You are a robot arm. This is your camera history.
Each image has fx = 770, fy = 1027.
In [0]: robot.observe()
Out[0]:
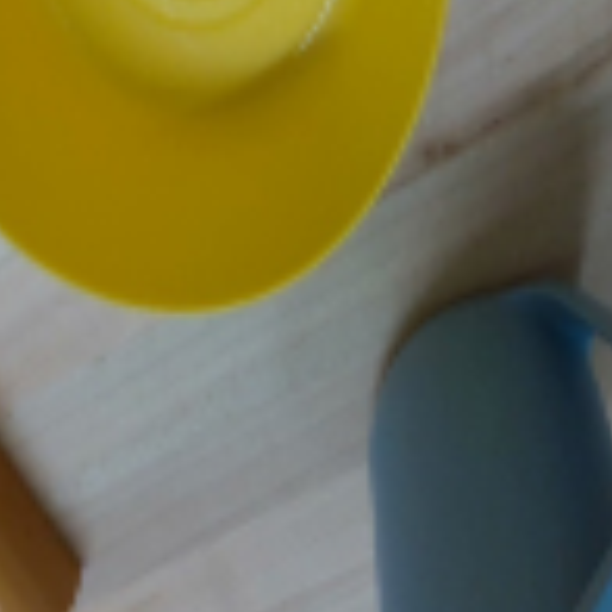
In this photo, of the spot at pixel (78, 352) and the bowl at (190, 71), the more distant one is the spot at pixel (78, 352).
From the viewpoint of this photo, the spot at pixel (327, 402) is 25.0cm away.
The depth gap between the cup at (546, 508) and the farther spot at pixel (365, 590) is 10.9cm.
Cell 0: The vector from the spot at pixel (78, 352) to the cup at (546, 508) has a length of 14.1cm.
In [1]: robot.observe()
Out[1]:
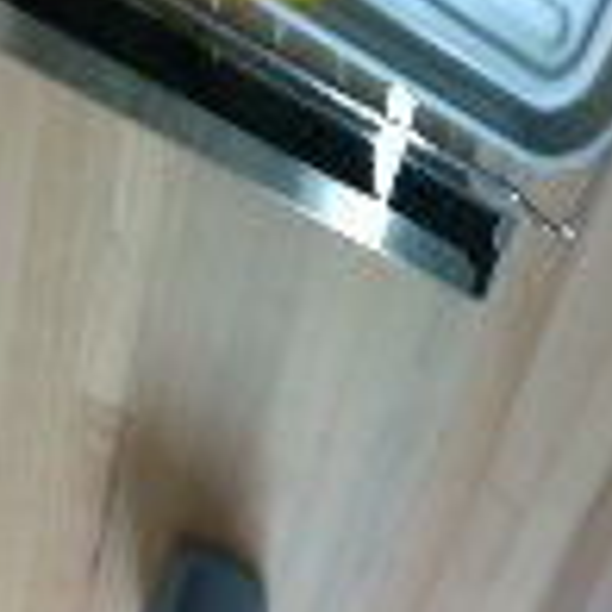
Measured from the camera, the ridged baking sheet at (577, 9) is 24.7cm away.
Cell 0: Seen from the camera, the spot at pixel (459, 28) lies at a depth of 19.7cm.
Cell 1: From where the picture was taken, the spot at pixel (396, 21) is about 25.0cm away.
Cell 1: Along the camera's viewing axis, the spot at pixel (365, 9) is 24.7cm out.
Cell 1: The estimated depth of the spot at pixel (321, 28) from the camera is 24.5cm.
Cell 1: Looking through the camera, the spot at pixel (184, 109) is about 33.1cm away.
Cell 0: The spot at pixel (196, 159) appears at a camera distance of 19.5cm.
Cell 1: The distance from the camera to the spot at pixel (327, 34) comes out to 24.5cm.
